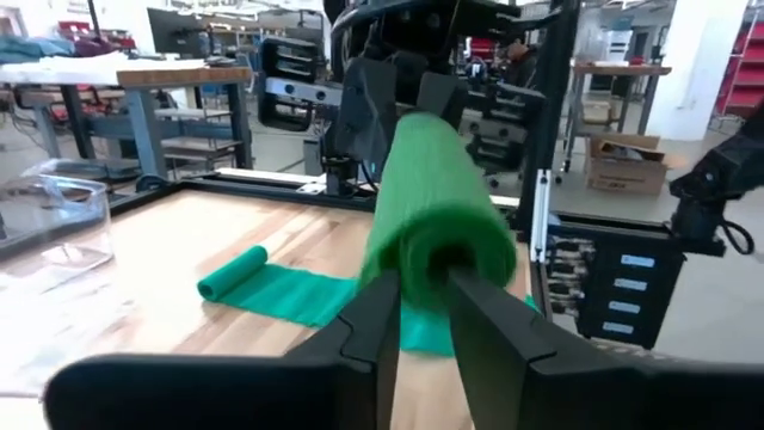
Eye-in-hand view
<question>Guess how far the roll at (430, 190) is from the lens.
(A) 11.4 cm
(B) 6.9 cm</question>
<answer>(A)</answer>
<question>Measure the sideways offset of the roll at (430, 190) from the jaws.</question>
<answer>0.3 cm right</answer>
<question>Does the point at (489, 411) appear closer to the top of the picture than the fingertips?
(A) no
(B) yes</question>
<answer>(A)</answer>
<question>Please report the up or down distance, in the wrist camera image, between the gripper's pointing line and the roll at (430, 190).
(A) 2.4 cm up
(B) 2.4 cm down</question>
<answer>(A)</answer>
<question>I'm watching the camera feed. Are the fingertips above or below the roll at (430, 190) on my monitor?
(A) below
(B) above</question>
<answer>(A)</answer>
